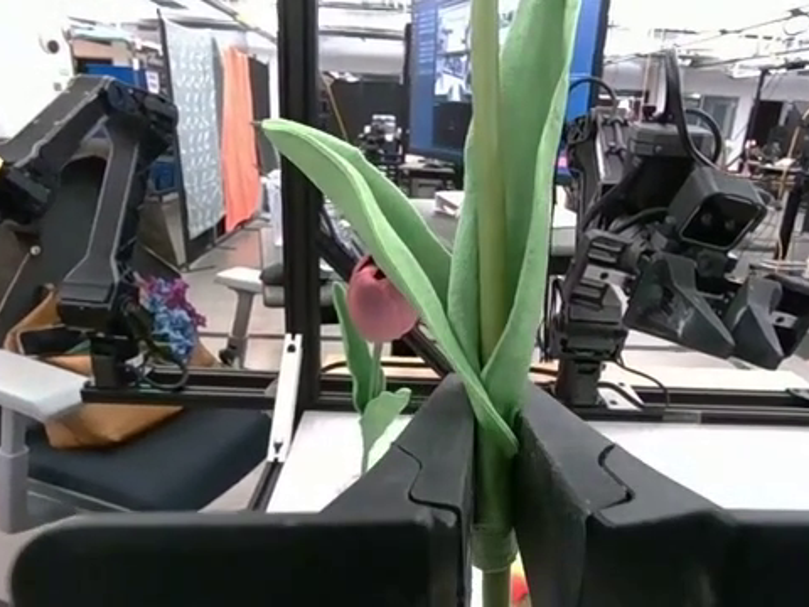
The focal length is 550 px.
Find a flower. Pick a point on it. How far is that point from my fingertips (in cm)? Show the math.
Where the fingertips would meet: at (487, 399), depth ≈ 10.9 cm
Flower: at (383, 312), depth ≈ 22.5 cm
Ahead = object depth - fingertip depth = 22.5 - 10.9 = 11.6 cm
Right of the fingertips ≈ -3.2 cm
Down from the fingertips ≈ -1.6 cm
Total distance = √(ahead² + right² + down²) = √(11.6² + (-3.2)² + (-1.6)²) = 12.1 cm
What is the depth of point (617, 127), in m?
0.608
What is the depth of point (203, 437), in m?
1.097
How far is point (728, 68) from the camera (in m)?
4.871
